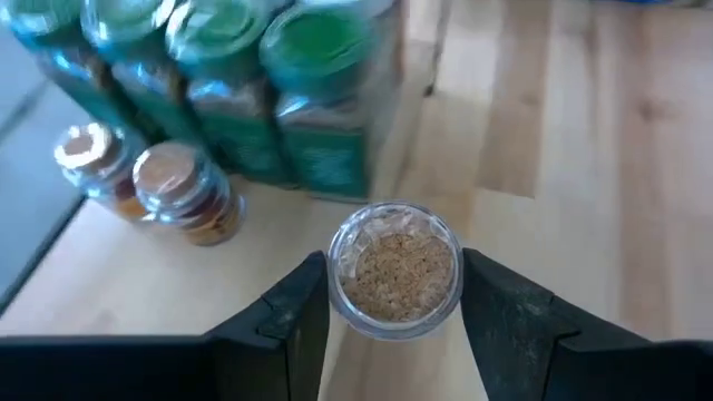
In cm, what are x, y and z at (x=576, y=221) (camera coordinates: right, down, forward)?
(15.6, 1.3, 25.7)

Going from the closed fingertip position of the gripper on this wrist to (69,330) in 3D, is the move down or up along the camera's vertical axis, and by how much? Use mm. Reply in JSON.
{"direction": "down", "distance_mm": 53}

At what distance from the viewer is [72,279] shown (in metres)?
0.216

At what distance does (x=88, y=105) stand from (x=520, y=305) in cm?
23.2

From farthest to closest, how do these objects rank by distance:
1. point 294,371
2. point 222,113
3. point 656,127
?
point 656,127
point 222,113
point 294,371

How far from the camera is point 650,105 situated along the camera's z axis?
298 millimetres

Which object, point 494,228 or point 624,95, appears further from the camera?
point 624,95

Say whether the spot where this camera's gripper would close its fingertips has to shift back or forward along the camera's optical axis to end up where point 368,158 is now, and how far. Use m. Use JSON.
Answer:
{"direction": "forward", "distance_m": 0.070}

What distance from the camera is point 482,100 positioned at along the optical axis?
0.312m

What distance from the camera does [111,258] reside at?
0.721ft

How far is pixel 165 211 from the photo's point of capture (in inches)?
6.87

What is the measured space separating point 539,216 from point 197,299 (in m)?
0.234

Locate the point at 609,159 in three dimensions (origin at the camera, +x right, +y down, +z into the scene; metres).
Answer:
(0.195, -0.034, 0.278)

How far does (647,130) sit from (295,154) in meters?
0.287

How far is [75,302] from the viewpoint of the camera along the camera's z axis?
8.23 inches

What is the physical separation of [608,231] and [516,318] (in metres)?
0.231

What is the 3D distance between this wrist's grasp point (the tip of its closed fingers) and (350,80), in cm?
7.2

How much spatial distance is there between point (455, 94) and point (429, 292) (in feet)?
0.847

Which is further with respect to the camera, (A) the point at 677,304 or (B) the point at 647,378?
(A) the point at 677,304

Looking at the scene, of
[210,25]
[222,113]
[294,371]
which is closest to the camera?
[294,371]

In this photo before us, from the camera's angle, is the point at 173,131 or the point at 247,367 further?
the point at 173,131

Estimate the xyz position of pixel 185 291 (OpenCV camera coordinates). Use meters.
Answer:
(-0.100, 0.051, 0.207)

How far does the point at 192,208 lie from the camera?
0.590 feet

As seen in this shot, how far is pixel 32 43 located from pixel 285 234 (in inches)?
5.82

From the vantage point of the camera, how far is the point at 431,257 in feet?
0.331

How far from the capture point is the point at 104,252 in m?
0.222

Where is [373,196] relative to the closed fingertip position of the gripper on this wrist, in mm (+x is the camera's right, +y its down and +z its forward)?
(-1, -23, 116)
